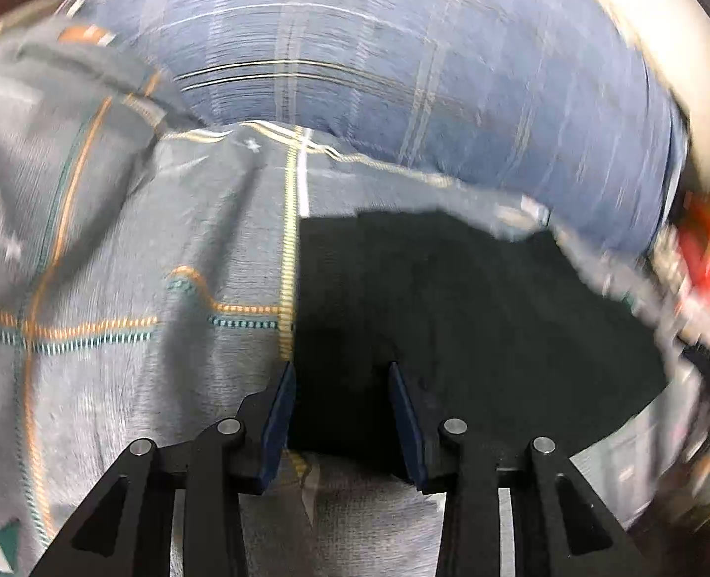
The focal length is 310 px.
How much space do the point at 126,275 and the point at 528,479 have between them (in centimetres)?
20.0

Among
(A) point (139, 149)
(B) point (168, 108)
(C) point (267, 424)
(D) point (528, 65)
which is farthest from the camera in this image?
(D) point (528, 65)

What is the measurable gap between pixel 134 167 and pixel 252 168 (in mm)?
97

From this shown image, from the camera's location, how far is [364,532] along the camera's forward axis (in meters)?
0.10

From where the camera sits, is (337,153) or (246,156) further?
(337,153)

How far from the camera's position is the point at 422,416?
0.269ft

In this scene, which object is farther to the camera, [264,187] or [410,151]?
[410,151]

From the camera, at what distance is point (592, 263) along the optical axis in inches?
13.34

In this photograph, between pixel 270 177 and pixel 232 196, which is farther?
pixel 270 177

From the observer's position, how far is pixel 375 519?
108 millimetres

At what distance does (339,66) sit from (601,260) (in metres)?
0.46

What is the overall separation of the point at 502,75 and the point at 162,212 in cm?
41.5

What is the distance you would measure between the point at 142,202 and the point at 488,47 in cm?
41.6

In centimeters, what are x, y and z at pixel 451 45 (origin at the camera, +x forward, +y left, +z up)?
(26.5, -11.9, 28.9)

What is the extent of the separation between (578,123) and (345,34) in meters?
0.39

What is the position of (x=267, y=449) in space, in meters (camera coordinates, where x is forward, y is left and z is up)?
(0.070, 0.023, -0.042)

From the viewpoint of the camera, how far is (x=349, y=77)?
277 millimetres

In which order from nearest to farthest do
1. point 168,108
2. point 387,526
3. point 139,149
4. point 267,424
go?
point 267,424, point 387,526, point 139,149, point 168,108

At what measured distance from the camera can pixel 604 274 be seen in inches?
13.31

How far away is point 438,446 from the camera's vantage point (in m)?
0.07

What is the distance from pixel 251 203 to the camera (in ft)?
0.63

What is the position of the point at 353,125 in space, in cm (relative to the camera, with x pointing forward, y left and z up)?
(32.1, 0.1, 19.1)

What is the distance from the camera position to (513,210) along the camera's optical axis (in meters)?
0.36
